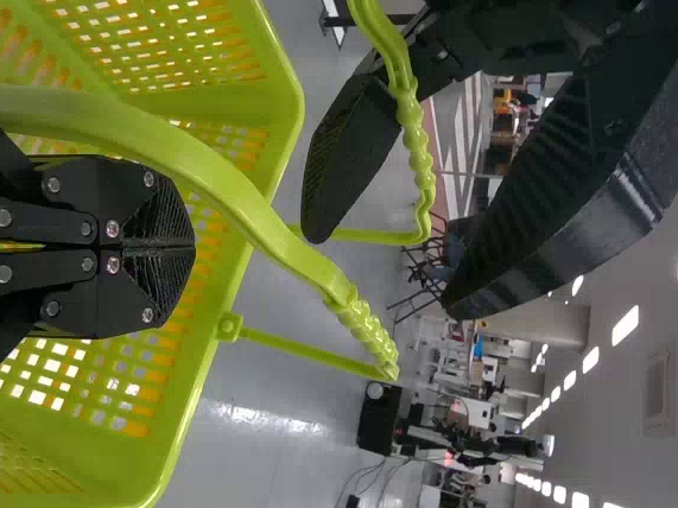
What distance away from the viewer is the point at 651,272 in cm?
530.2

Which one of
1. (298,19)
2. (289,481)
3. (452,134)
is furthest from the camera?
(452,134)

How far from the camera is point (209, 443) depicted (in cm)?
200.2

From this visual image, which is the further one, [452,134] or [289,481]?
[452,134]

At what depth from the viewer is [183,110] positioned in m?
0.430

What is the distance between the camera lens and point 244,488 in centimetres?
234.2

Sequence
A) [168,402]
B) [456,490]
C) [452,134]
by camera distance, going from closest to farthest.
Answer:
1. [168,402]
2. [452,134]
3. [456,490]

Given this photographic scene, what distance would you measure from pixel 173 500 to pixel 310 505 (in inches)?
66.72

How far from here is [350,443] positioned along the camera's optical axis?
4008mm

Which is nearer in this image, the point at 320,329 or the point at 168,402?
the point at 168,402

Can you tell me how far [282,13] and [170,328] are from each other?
2165 mm

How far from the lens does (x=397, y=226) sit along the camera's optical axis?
14.676 ft

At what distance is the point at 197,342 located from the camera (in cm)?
34.5

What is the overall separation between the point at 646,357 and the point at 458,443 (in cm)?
266.5

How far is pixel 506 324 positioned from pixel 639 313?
3.128 meters

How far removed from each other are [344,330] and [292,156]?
1519 millimetres

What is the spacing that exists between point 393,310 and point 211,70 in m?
4.436

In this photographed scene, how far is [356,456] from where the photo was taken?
422.8 centimetres

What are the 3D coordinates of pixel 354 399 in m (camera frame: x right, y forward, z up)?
(0.130, 3.912, -1.211)

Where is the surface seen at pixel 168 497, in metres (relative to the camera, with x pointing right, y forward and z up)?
(-0.647, 1.796, -0.928)

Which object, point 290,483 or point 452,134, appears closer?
point 290,483

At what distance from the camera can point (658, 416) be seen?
457.0 cm

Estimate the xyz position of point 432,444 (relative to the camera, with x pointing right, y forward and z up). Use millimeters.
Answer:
(858, 4274, -1744)
